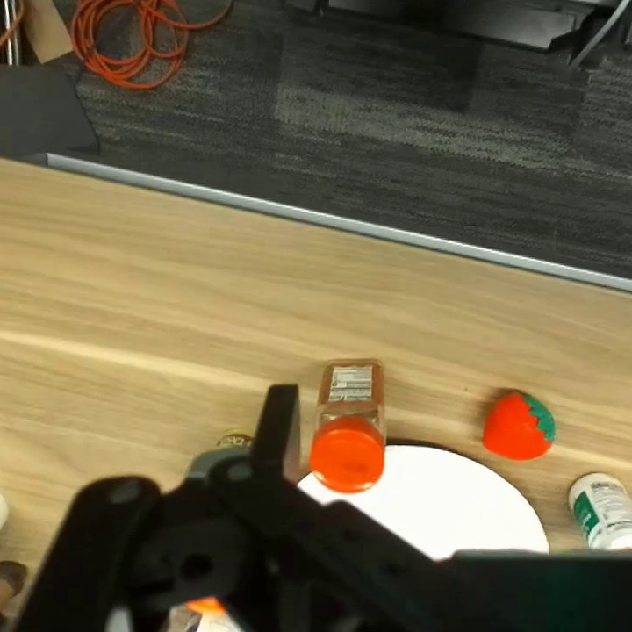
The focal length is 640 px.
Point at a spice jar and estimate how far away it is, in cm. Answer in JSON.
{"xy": [349, 424], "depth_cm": 36.8}
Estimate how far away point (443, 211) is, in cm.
149.5
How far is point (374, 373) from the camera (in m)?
0.437
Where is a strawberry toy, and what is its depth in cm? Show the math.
Location: (518, 426)
Opposite edges: (485, 415), (554, 438)
Span in the image = √((554 − 485)² + (438 − 415)²) = 73 px
Physical span ≈ 4.8 cm
Depth = focal length × physical span ÷ span in the image = 640 × 4.8 ÷ 73 = 42.1 cm
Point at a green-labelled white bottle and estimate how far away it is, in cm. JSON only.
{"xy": [611, 513], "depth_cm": 43.3}
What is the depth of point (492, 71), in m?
1.387
